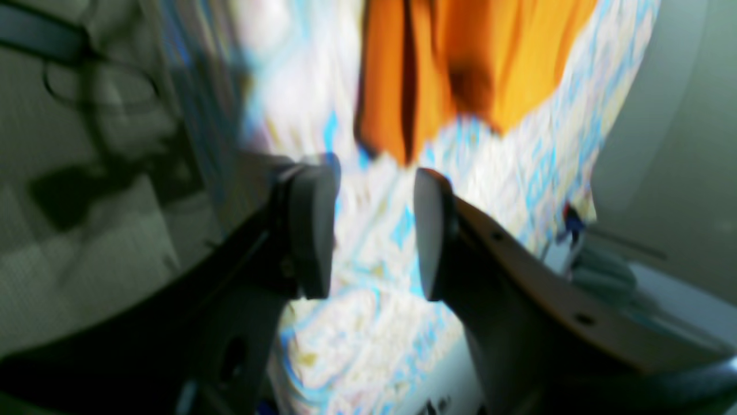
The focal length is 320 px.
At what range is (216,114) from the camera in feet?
0.410

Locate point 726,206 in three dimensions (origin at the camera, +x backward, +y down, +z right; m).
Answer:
(-0.582, -0.006, 0.676)

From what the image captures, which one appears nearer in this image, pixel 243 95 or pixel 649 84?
pixel 243 95

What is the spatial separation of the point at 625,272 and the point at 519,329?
7.004ft

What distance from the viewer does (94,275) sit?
0.770 meters

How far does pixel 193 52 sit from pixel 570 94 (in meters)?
0.440

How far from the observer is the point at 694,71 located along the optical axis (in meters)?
0.562

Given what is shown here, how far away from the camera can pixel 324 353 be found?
8.66 inches

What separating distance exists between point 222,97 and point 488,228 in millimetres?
105

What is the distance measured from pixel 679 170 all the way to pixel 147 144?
1.146 m

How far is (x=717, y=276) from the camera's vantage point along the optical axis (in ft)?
2.025

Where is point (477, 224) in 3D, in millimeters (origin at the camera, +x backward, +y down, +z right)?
(-86, 4, 30)

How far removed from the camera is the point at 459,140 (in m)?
0.238

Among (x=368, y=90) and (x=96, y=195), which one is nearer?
(x=368, y=90)

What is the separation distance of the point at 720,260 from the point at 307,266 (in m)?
0.884

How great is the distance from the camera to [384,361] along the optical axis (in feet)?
0.999

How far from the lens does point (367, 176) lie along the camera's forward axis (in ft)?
0.574

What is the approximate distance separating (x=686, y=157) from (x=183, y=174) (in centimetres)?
112.7

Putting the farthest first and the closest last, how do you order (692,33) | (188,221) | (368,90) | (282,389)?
(188,221)
(692,33)
(282,389)
(368,90)

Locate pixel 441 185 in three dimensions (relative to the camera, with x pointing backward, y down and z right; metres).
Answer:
(-0.092, -0.007, 0.022)

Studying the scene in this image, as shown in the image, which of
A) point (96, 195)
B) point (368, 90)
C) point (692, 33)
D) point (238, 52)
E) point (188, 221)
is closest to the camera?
point (238, 52)

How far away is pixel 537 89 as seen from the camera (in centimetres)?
28.7

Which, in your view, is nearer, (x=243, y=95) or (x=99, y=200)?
(x=243, y=95)
